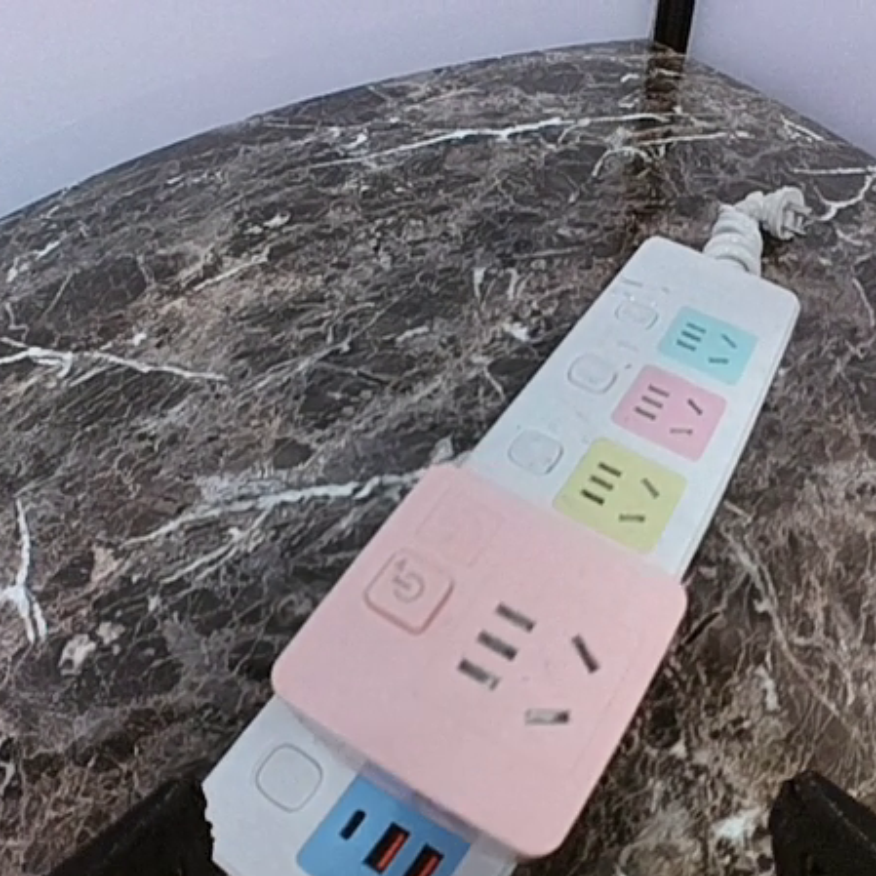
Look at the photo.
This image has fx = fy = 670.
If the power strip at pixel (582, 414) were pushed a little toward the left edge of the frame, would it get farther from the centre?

No.

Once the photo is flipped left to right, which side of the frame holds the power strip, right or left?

Left.

